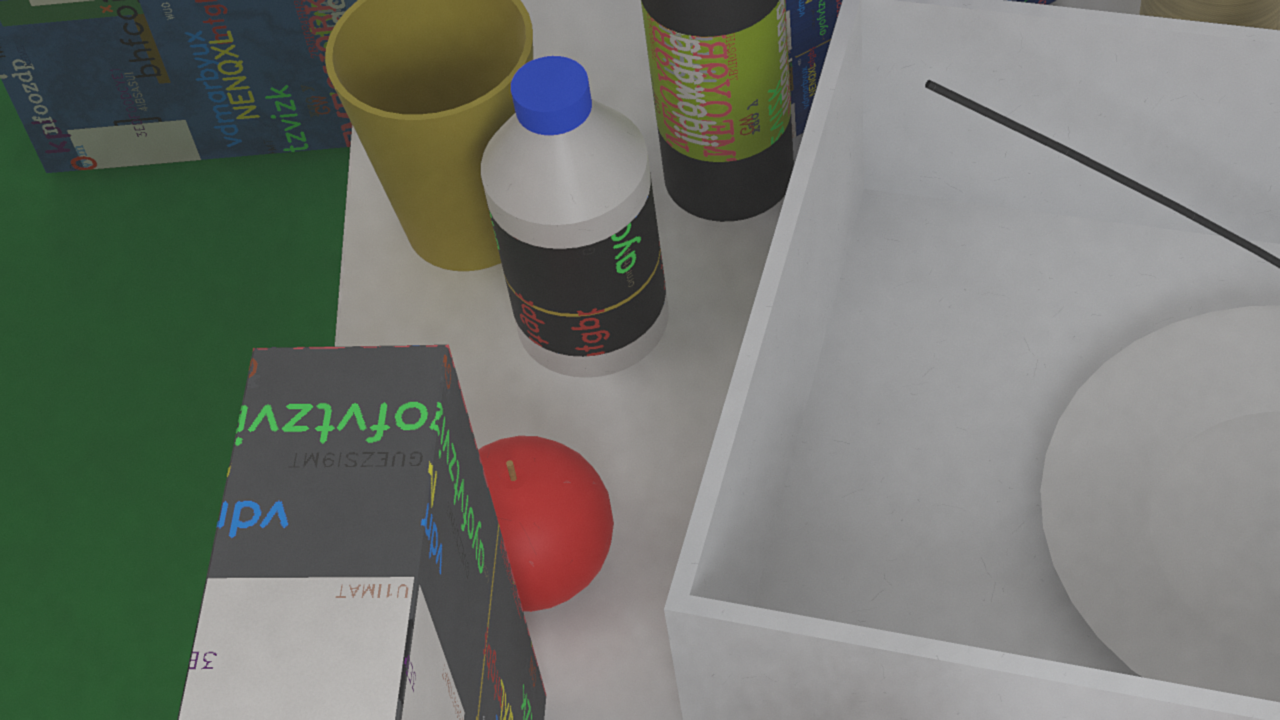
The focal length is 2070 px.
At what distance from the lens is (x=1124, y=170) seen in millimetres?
879

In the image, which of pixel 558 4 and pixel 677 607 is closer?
pixel 677 607

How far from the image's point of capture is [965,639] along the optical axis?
0.790 metres

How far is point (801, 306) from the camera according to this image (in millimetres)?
811

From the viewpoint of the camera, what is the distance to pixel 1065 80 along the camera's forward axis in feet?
2.778

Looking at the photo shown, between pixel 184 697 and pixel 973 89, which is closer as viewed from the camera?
pixel 184 697

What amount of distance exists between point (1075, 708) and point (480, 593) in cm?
19.3

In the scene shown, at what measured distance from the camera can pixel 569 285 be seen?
83.6 centimetres

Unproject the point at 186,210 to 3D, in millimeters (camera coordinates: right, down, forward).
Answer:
(-474, -156, 2158)

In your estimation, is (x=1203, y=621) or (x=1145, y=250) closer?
(x=1203, y=621)

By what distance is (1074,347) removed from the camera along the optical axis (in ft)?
2.846

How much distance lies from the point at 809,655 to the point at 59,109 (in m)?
1.634

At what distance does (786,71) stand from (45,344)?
53.31 inches

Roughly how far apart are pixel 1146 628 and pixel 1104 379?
11.2cm

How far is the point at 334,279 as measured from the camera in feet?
6.828

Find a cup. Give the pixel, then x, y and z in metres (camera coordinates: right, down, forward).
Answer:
(428,78), at (-0.094, -0.125, 0.920)

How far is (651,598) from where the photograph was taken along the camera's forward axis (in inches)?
32.18

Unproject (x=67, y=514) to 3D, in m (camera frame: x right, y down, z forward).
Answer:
(-0.537, 0.145, 1.938)
